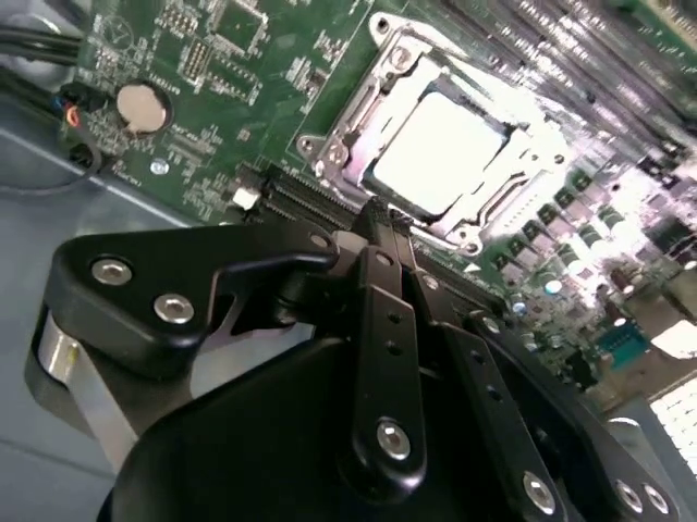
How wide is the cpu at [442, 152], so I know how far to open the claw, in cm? 4.1 cm.
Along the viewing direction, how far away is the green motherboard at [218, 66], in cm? 17.2 cm.
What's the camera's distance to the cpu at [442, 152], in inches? 7.1 in.
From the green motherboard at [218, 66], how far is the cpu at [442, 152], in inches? 3.8 in.
